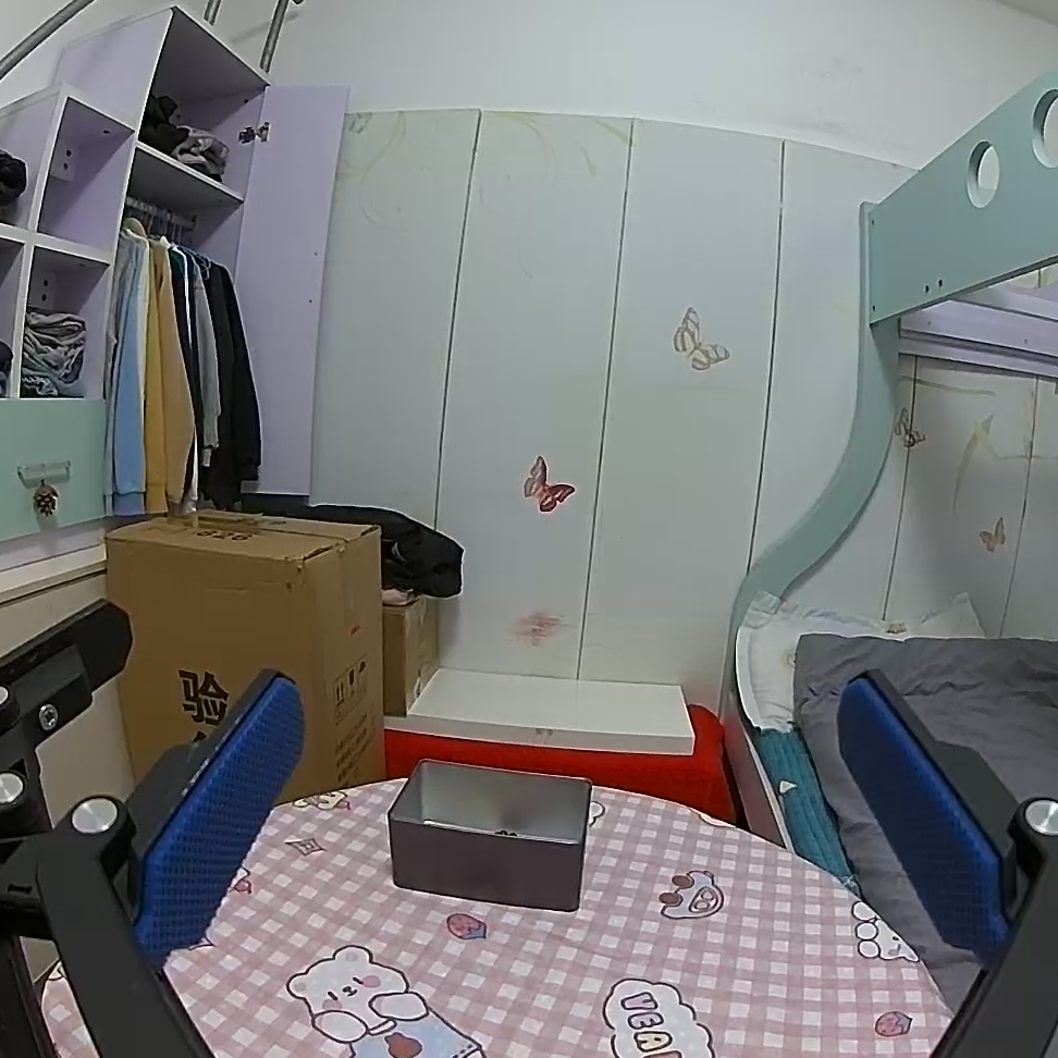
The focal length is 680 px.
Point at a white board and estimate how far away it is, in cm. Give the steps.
Position in the image: (530, 341)
Edges: (449, 385), (604, 400)
Span in the image = √((604 - 449)² + (400 - 385)²) = 156 px
Actual span ≈ 38.3 cm
Depth = focal length × actual span / span in the image = 680 × 38.3 / 156 = 166.9 cm
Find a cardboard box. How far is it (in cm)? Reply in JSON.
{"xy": [409, 626], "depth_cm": 140.7}
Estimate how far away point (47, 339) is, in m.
0.970
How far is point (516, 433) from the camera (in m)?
1.644
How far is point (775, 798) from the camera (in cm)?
109.7
